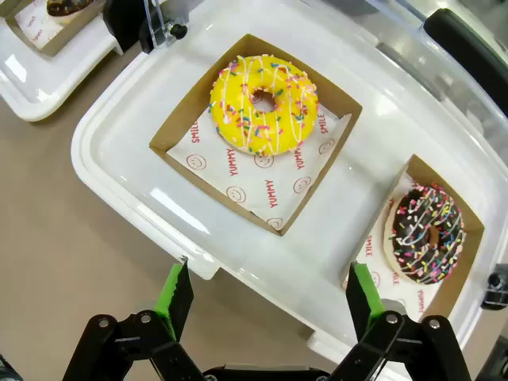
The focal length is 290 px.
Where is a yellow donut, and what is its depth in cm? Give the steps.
Position in the image: (258, 132)
Edge pixels: (213, 88), (314, 122)
Span in the image = sqrt((314 - 213)**2 + (122 - 88)**2) = 107 px
Physical span ~ 9.0 cm
Distance from the camera = focal length * physical span / span in the image = 290 * 9.0 / 107 = 24.4 cm
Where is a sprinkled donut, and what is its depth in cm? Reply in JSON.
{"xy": [424, 229], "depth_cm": 22.3}
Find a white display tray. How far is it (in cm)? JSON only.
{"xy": [294, 269], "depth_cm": 23.9}
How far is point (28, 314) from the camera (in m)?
0.22
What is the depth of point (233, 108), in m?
0.23
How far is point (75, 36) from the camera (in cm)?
24.3
